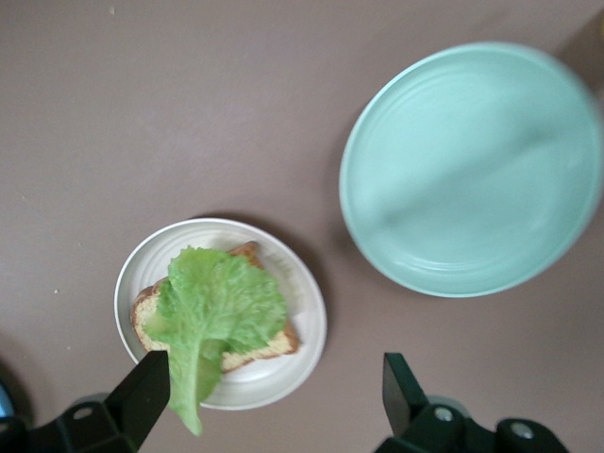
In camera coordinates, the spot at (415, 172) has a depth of 305 mm.
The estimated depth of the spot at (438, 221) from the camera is 315 mm.
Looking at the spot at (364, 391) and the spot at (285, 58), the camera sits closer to the spot at (285, 58).
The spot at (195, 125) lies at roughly 316 mm from the camera.
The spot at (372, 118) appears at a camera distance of 286 mm.
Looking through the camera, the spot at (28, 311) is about 380 mm away.
